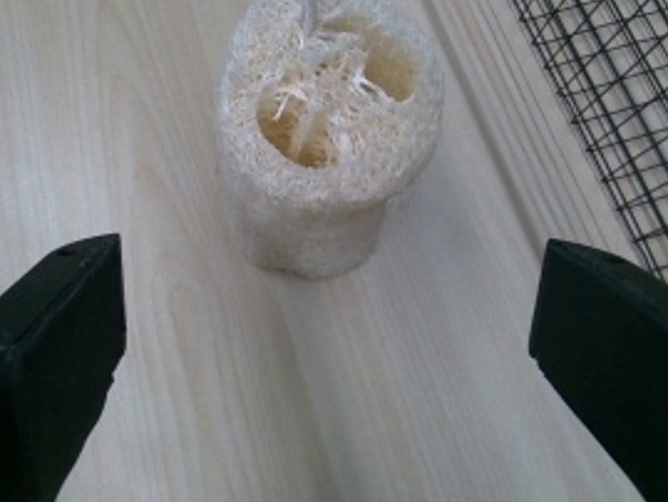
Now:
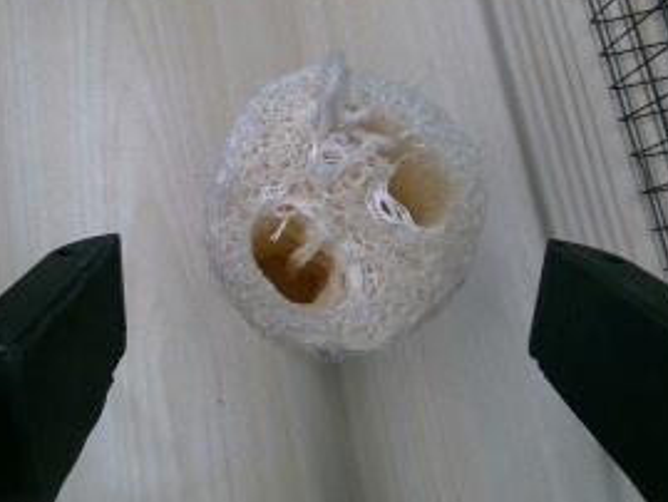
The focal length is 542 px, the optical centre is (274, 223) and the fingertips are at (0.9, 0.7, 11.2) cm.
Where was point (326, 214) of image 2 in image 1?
[316, 92]
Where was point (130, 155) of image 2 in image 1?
[127, 131]
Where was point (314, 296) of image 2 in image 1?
[314, 164]
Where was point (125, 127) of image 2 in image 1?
[121, 108]
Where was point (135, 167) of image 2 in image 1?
[132, 140]
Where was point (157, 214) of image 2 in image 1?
[156, 177]
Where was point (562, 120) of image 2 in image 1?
[496, 74]
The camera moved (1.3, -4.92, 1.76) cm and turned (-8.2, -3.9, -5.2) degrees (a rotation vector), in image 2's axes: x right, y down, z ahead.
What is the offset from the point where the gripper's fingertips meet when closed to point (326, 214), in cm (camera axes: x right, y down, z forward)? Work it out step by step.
In image 1: (316, 92)
Lens distortion: small
Corrected for the turn = (316, 92) rotated by (8.2, 3.9, 5.2) degrees = (372, 11)
Disparity in y = 11 - 214 = -203 px
Pixels from centre = 11 - 223 = -212 px
Depth = (focal length · move down - pixels from centre · move ahead) / disparity = (542 · (-4.92) - (-212) · 1.76) / (-203) = (-2666.64 - (-373.12)) / (-203) = -2293.52 / (-203) = 11.3 cm
Right of the camera = (x - centre x) · depth / focal length = (326 - 274) · 11.3 / 542 = 1.1 cm
Down from the camera = (y - centre y) · depth / focal length = (214 - 223) · 11.3 / 542 = -0.2 cm
From the fingertips = (right, down, depth) - fingertips = (1.1, -0.2, 11.3) - (0.9, 0.7, 11.2) = (0.2, -0.9, 0.1) cm
If I closed now, would that point be between the fingertips? yes
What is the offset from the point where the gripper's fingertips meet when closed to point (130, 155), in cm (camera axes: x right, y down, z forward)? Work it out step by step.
In image 1: (127, 131)
Lens distortion: small
Corrected for the turn = (127, 131) rotated by (8.2, 3.9, 5.2) degrees = (174, 39)
Disparity in y = 39 - 155 = -116 px
Pixels from centre = 39 - 223 = -184 px
Depth = (focal length · move down - pixels from centre · move ahead) / disparity = (542 · (-4.92) - (-184) · 1.76) / (-116) = (-2666.64 - (-323.84)) / (-116) = -2342.8 / (-116) = 20.2 cm
Right of the camera = (x - centre x) · depth / focal length = (130 - 274) · 20.2 / 542 = -5.4 cm
Down from the camera = (y - centre y) · depth / focal length = (155 - 223) · 20.2 / 542 = -2.5 cm
From the fingertips = (right, down, depth) - fingertips = (-5.4, -2.5, 20.2) - (0.9, 0.7, 11.2) = (-6.3, -3.2, 9.0) cm
If I closed now, would that point be between the fingertips? no
